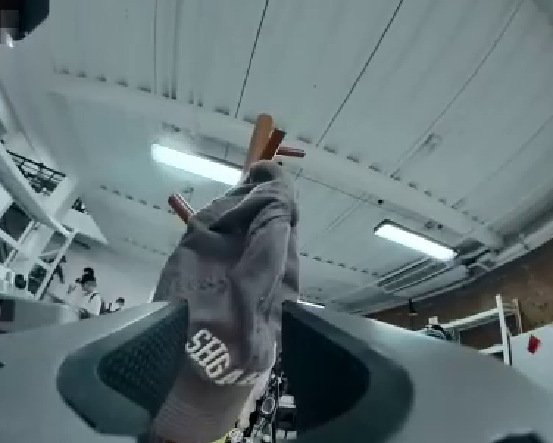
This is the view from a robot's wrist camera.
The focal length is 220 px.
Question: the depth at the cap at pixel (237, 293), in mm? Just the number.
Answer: 133

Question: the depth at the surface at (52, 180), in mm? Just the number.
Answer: 3688

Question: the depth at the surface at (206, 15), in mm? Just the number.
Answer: 985

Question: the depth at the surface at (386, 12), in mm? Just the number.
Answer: 915

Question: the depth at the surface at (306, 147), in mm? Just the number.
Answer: 1776

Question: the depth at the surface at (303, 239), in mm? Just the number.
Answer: 3134

